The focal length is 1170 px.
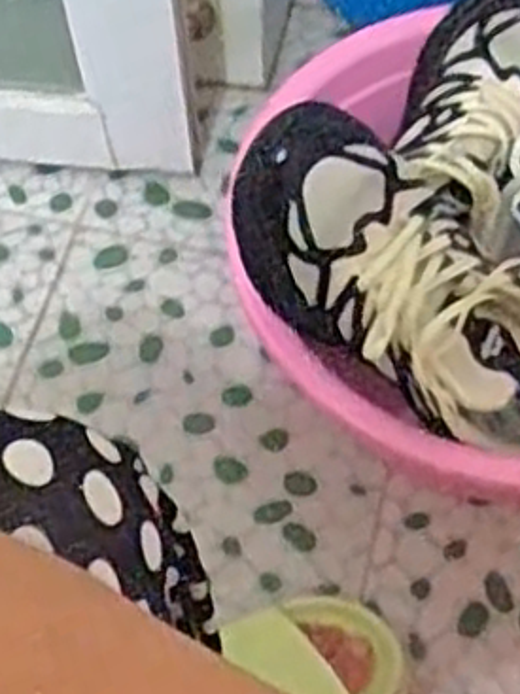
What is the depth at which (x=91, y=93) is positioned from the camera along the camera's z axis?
3.168ft

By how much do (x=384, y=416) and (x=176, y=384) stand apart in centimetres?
23.4

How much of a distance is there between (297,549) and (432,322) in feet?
0.792

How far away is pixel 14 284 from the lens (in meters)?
0.990

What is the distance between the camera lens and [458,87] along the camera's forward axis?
844 millimetres

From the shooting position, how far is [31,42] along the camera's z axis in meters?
0.928

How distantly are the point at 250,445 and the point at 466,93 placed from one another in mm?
306

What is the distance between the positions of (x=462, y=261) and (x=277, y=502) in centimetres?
26.3

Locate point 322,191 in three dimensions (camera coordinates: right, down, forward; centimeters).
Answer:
(3.8, -9.4, 70.4)

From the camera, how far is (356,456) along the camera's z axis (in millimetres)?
890

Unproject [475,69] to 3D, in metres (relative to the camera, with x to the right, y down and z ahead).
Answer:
(0.156, -0.202, 0.846)

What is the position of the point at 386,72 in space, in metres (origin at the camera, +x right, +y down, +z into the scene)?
(0.100, -0.215, 0.912)

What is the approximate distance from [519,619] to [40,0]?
0.573 meters

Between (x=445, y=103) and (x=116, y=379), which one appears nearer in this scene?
(x=445, y=103)

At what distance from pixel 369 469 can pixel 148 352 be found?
0.656 ft

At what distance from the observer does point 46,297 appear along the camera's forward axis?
0.981 m

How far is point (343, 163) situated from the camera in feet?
2.327

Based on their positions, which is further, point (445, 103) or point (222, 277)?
point (222, 277)

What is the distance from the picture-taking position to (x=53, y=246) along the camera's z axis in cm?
101.3

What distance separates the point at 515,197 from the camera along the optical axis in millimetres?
823
